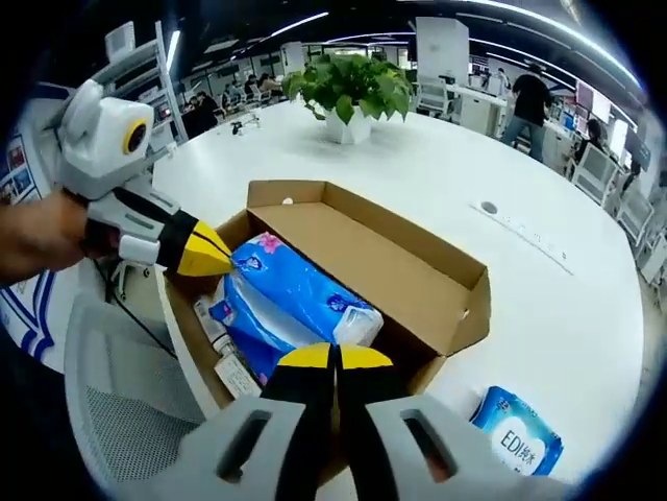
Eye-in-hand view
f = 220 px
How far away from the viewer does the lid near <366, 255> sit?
Depth: 0.258 m.

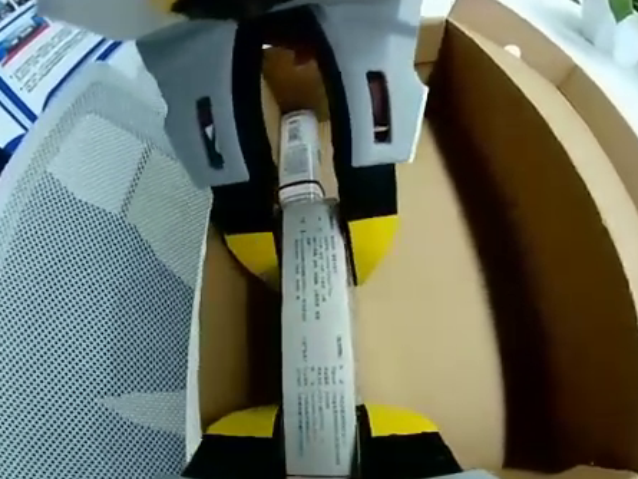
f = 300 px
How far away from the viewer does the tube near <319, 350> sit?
Depth: 0.109 m.

